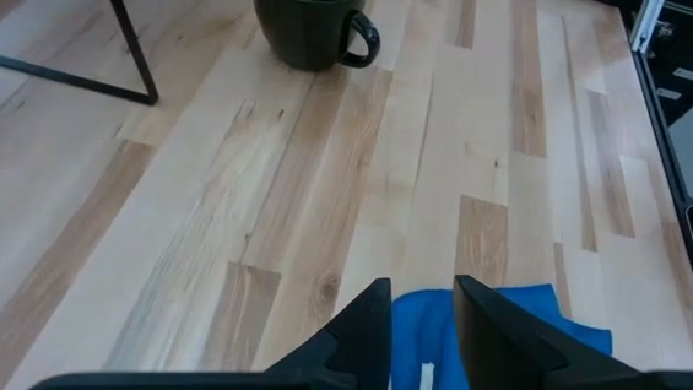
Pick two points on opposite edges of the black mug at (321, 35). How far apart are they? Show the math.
True span ≈ 11.0 cm
Endpoints: (265, 35), (378, 35)
Span in the image = 378 − 265 = 113 px
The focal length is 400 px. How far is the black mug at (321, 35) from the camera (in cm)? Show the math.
Depth = focal length × true span ÷ span in the image = 400 × 11.0 ÷ 113 = 38.9 cm
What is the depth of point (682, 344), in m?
0.332
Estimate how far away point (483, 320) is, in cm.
8.0
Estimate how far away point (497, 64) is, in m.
0.487
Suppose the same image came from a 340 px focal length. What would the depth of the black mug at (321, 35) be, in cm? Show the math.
Depth = focal length × true span ÷ span in the image = 340 × 11.0 ÷ 113 = 33.1 cm
